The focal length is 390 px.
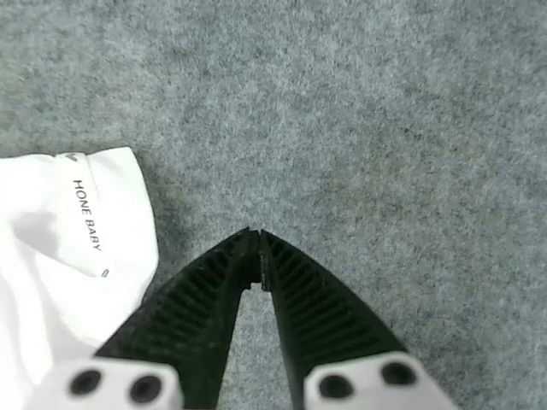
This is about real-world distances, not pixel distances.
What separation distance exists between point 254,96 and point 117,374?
12.3cm

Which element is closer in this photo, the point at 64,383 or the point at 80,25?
the point at 64,383

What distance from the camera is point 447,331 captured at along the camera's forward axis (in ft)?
0.597

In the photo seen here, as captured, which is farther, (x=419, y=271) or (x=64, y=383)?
(x=419, y=271)

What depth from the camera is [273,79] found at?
0.168 meters

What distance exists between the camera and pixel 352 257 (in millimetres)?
175

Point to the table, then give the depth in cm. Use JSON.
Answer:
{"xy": [385, 128], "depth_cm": 17.6}

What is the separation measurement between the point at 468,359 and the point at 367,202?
9.0cm

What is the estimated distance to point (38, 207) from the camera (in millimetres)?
148

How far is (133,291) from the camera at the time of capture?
5.87 inches

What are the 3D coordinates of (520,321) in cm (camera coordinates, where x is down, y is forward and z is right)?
(5.9, 18.6, 12.1)

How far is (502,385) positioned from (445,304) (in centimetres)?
5.2

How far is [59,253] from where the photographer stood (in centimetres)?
15.1

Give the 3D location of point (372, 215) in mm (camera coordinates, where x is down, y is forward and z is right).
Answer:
(8, 176, 47)

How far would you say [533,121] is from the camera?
0.593 feet

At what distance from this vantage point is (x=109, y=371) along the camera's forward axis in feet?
0.248

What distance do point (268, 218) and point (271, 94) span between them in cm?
5.4
